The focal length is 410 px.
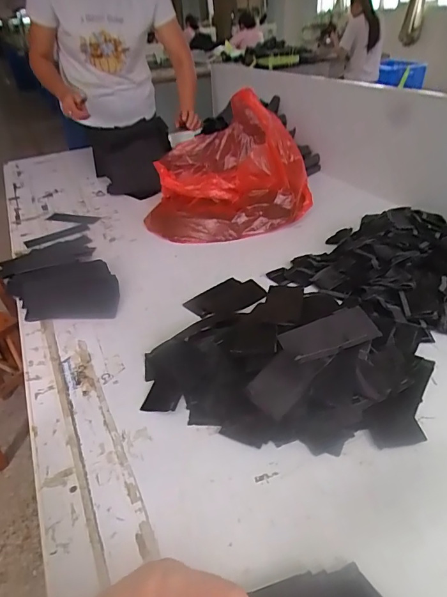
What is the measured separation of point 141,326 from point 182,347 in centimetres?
12.2

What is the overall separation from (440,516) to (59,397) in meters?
0.463

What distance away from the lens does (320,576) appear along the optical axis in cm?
33.9

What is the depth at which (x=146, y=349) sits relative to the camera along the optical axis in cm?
60.7

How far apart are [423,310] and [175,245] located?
521mm

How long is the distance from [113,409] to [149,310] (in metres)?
0.223

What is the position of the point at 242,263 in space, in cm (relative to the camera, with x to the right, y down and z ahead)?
(3.7, -7.0, 80.2)

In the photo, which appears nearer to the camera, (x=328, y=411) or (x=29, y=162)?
(x=328, y=411)

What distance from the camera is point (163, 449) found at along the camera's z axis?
0.474 metres

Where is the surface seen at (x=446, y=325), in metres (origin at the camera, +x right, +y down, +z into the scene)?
(0.327, 0.040, 0.601)

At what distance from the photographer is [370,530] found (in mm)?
381

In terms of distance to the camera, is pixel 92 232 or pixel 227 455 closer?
pixel 227 455

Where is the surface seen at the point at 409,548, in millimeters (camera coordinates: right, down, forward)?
(166, 224, 366)

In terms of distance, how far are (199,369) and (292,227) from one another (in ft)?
1.623

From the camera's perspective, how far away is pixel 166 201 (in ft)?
3.269

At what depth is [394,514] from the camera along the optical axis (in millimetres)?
392

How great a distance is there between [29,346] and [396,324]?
55.6 centimetres

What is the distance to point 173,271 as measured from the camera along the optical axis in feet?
2.629

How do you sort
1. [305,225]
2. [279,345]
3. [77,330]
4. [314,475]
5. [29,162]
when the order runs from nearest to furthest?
[314,475] < [279,345] < [77,330] < [305,225] < [29,162]

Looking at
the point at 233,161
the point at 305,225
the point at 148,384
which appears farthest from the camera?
the point at 233,161

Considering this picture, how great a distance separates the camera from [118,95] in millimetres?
1660

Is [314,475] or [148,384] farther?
[148,384]

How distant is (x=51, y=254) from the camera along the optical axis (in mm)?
919
